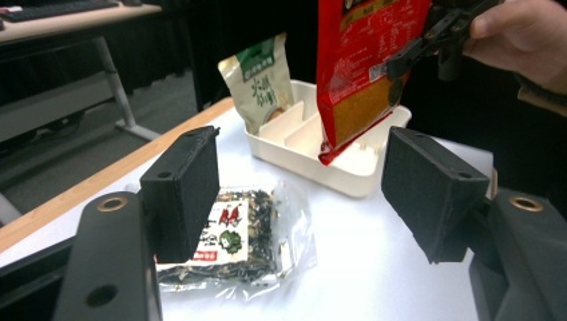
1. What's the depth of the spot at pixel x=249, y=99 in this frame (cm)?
The spot at pixel x=249, y=99 sits about 46.1 centimetres away.
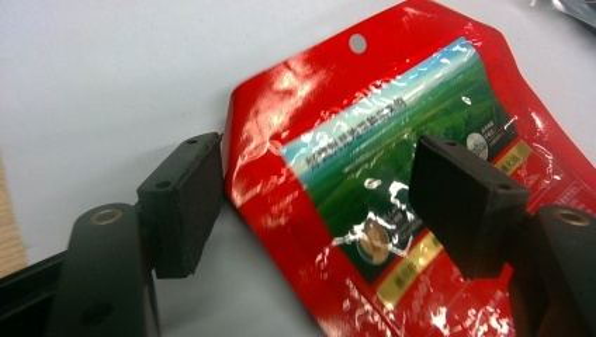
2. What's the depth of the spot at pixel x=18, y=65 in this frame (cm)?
The spot at pixel x=18, y=65 sits about 10.0 centimetres away.
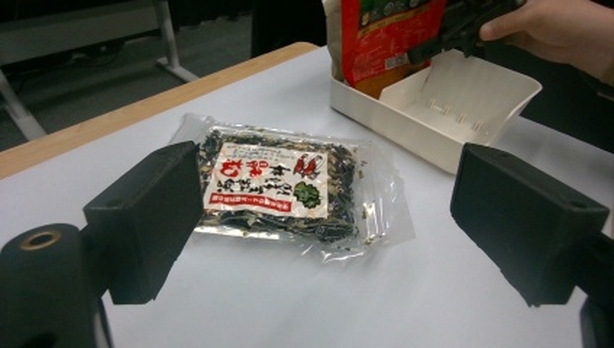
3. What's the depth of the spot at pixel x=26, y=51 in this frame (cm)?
The spot at pixel x=26, y=51 sits about 130.0 centimetres away.
